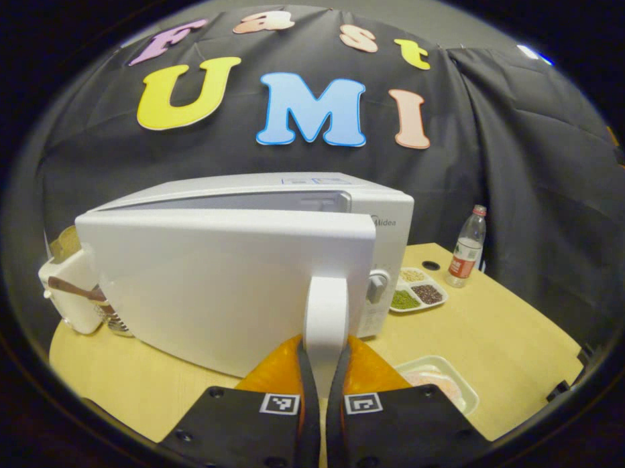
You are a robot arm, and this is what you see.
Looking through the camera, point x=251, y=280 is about 143 mm away.
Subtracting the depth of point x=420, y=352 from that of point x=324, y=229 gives -148 mm.
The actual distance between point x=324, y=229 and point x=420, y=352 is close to 325 mm.
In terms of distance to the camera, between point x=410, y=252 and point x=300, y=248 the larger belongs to point x=410, y=252.
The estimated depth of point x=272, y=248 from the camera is 133 mm.
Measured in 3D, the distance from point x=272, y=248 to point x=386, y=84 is 864 mm.
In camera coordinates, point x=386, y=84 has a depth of 589 mm.
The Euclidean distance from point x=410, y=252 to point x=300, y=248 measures 615 mm.
